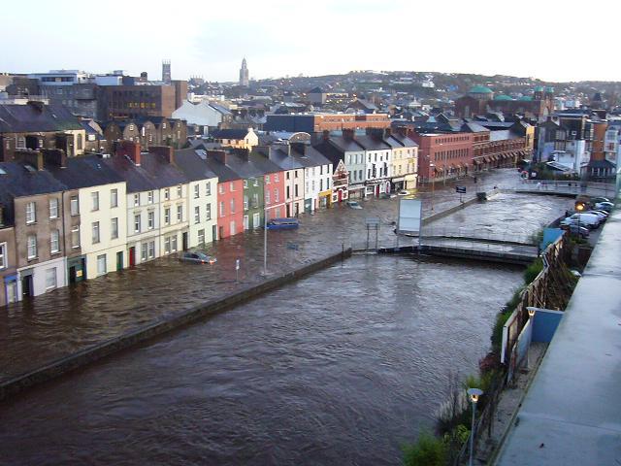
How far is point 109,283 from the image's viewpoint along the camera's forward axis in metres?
31.8

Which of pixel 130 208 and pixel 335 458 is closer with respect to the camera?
pixel 335 458

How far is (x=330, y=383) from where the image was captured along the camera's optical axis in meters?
22.1

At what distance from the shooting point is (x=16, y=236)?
27.8 metres

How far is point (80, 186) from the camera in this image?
3152cm

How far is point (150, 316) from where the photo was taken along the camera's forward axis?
27.1 meters

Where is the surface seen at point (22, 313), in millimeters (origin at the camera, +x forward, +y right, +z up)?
(27000, -10723, -2984)

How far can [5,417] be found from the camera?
1919 centimetres

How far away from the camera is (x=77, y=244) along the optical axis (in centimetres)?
3130

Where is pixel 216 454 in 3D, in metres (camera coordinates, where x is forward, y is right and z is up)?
(17.64, -2.28, -5.40)

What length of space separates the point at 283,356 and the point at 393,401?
479 centimetres

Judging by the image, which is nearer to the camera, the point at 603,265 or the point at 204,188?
the point at 603,265

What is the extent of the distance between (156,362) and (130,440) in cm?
543

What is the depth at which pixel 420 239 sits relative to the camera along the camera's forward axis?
43.5m

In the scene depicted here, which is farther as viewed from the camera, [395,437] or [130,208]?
[130,208]

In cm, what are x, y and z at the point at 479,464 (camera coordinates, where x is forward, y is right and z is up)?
(1534, 358, -490)

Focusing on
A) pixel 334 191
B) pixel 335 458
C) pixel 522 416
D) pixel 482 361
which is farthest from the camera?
pixel 334 191

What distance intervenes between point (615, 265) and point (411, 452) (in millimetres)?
12419

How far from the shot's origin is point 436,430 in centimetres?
1891

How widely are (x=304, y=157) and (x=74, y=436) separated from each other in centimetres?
3982

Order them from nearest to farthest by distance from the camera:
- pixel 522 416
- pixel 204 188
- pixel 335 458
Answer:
pixel 522 416 → pixel 335 458 → pixel 204 188

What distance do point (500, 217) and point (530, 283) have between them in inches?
1152

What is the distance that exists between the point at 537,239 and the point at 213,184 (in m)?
19.6
